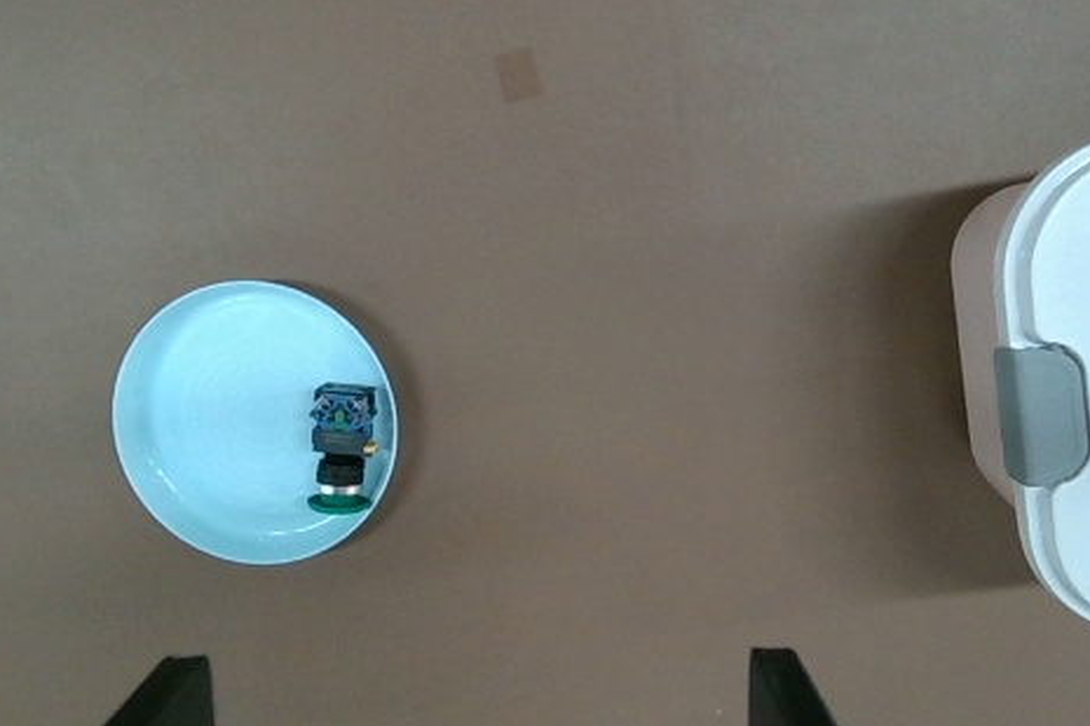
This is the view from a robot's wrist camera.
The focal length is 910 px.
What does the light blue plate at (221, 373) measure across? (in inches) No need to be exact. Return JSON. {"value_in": 7}
